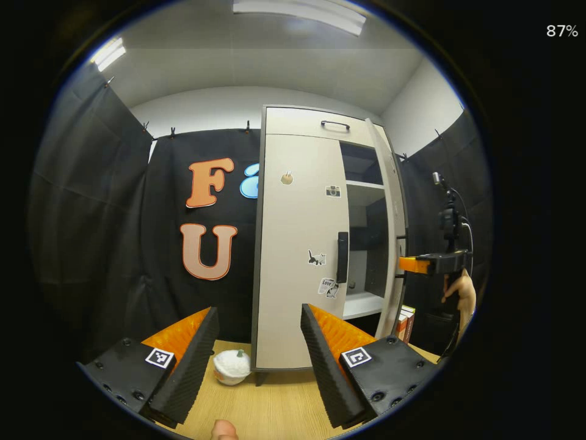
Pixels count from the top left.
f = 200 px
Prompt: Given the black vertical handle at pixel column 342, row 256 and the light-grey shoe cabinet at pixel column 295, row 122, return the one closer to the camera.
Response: the black vertical handle

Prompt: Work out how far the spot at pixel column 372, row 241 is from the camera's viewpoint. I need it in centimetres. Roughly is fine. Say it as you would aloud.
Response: eighty-five centimetres

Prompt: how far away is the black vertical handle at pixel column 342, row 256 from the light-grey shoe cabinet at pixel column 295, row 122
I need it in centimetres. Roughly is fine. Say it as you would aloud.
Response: fifty-seven centimetres

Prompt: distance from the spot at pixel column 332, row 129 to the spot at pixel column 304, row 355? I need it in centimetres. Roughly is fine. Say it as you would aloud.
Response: ninety-three centimetres

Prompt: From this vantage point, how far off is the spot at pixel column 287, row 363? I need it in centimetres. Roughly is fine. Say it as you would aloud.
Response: fifty-one centimetres

